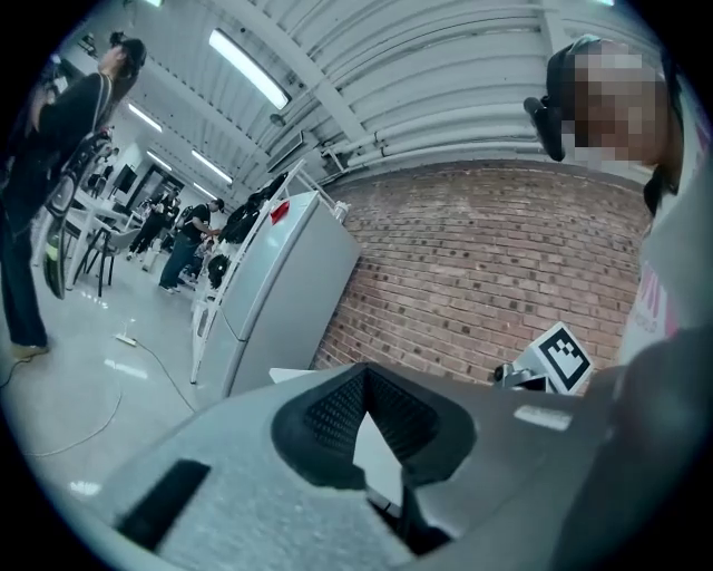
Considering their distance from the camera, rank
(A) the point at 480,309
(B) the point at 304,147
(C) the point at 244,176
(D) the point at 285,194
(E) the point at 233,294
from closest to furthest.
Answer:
(A) the point at 480,309
(E) the point at 233,294
(D) the point at 285,194
(B) the point at 304,147
(C) the point at 244,176

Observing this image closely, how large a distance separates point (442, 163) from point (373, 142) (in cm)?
67.9

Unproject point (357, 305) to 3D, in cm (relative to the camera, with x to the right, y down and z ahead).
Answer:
(-1.7, 16.3, 115.1)

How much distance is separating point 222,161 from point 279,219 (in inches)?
160.55

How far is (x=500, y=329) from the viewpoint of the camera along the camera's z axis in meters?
0.634

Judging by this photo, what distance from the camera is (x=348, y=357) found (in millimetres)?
1015

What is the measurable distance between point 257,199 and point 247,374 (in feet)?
5.189

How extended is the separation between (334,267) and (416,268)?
0.516 meters

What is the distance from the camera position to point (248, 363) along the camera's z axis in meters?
0.711

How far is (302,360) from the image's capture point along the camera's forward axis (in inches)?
39.47

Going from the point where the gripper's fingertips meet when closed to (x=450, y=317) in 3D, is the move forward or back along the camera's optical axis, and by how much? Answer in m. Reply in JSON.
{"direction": "forward", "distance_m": 0.683}

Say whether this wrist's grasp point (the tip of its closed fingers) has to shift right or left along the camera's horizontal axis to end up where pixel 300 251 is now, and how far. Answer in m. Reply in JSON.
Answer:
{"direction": "left", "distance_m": 0.318}

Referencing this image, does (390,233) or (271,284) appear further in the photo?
(390,233)

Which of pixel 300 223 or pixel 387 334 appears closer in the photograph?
pixel 300 223

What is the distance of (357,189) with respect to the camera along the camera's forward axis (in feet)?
6.005

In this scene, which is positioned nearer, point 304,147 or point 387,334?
point 387,334

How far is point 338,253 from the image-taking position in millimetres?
1063

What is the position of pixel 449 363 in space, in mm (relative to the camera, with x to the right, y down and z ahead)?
(434, 394, 706)

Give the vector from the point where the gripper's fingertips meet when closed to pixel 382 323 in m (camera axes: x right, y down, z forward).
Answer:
(0.132, 0.204, 0.878)

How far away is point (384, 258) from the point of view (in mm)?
1187

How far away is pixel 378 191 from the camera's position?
1586mm

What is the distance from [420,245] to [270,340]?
1069mm

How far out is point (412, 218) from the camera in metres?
1.197

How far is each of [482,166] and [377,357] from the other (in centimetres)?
164.3

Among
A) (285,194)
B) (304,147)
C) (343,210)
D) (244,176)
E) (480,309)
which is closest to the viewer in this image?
(480,309)

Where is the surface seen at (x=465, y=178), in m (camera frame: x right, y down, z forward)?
(0.830, -0.807, 1.071)

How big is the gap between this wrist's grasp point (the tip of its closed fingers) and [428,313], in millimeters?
849
